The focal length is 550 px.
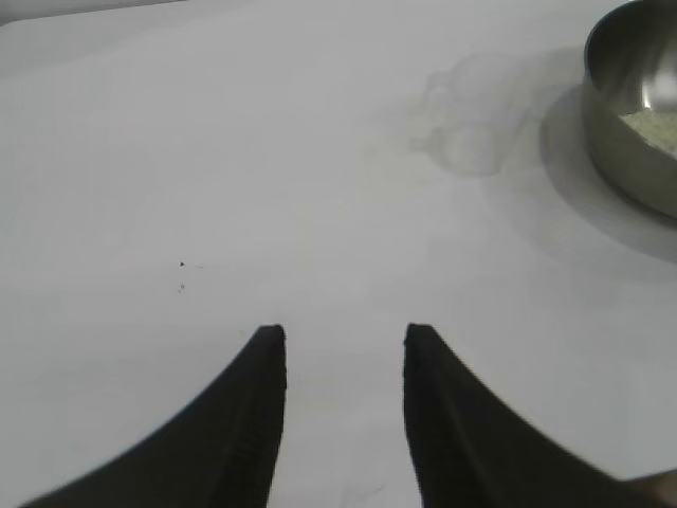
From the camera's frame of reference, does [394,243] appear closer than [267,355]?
No

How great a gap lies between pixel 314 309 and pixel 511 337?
133 millimetres

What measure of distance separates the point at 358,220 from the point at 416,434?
0.318m

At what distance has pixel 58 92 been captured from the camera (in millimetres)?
505

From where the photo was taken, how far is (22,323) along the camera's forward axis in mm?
373

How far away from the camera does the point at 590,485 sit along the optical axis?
65mm

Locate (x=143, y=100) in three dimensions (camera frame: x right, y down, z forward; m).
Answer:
(-0.184, -0.127, 0.500)

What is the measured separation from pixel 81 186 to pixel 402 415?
1.008 feet

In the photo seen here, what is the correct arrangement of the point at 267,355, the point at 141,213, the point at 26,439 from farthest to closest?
1. the point at 141,213
2. the point at 26,439
3. the point at 267,355

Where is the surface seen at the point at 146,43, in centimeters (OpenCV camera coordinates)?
(-19.8, -19.5, 54.8)

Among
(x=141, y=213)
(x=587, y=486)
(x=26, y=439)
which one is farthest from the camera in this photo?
(x=141, y=213)

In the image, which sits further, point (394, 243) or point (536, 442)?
point (394, 243)

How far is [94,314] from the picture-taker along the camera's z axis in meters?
0.376

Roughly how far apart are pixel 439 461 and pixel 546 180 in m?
0.392

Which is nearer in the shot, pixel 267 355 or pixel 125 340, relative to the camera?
pixel 267 355

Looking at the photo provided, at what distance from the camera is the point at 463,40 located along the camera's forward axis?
554 mm

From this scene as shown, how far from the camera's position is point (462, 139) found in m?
0.472

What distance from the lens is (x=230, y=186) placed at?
0.442 m

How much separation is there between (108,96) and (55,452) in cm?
31.5

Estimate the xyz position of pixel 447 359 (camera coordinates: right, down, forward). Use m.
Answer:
(0.019, 0.022, 0.103)

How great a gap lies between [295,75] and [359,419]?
331 mm

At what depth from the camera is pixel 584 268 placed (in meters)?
0.392

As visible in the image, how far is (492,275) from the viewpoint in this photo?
1.282 feet
